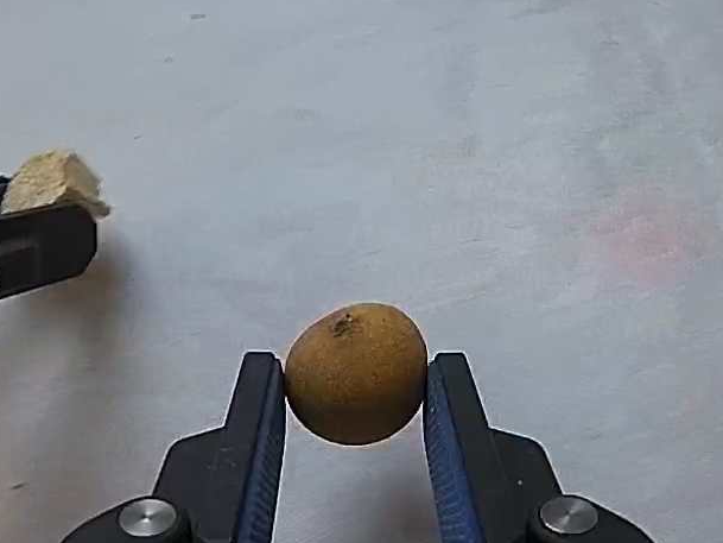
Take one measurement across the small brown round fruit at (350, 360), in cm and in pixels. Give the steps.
True span ≈ 2.3 cm
Edges: (327, 313), (389, 437)
Apparent span = sqrt((389 - 327)^2 + (437 - 313)^2) = 139 px
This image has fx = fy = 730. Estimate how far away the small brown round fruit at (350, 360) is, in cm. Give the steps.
Depth = focal length * true span / apparent span = 730 * 2.3 / 139 = 12.1 cm
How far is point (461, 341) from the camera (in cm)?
15.5
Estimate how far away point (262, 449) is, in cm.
9.6
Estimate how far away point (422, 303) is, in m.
0.162
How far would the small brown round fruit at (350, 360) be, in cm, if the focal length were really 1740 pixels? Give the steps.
Depth = focal length * true span / apparent span = 1740 * 2.3 / 139 = 28.8 cm
